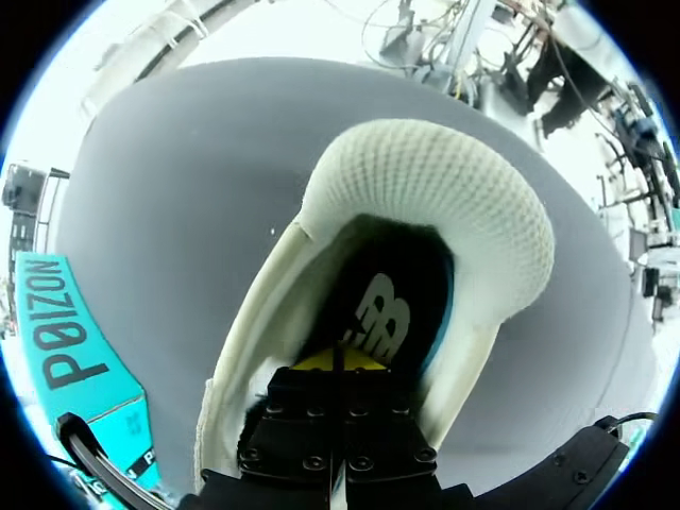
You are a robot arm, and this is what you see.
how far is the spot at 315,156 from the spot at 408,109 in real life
8.6 cm
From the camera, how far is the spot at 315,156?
14.6 cm
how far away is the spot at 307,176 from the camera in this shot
14.5 cm
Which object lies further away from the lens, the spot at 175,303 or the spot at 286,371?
The spot at 175,303
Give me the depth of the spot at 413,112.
14.3 cm
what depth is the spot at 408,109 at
14.4 cm
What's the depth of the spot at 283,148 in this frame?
14.8 cm
